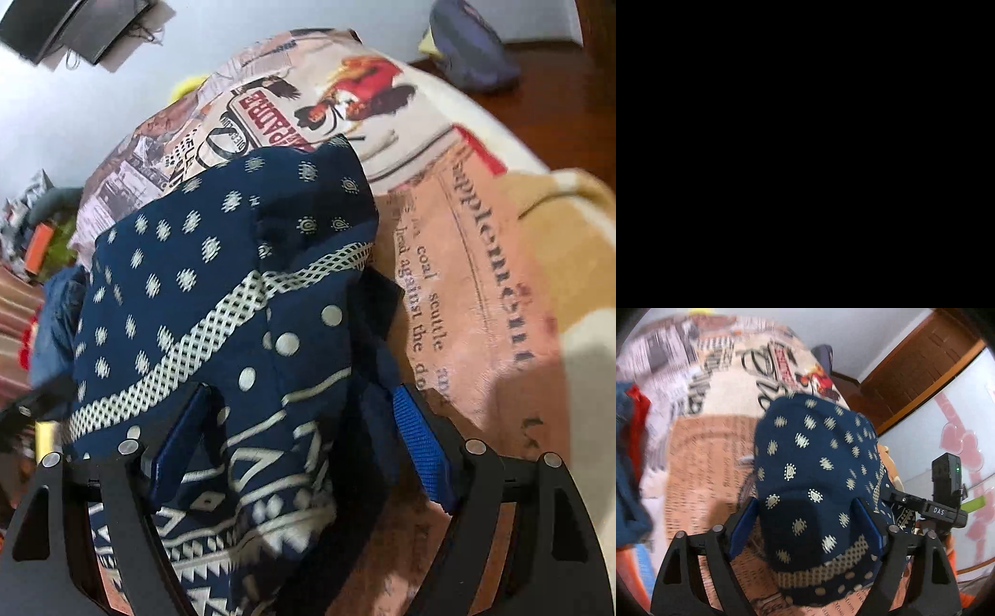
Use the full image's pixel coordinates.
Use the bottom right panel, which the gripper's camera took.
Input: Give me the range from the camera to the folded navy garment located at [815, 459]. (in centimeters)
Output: 11.1 centimeters
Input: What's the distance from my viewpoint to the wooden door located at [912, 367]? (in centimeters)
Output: 110.5 centimeters
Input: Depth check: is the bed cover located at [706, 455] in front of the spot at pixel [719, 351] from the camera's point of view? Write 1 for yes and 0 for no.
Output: 1
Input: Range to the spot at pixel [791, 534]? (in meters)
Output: 0.090 meters
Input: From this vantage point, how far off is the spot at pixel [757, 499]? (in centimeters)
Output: 11.0 centimeters
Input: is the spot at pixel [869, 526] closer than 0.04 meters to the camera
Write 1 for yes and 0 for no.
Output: 0
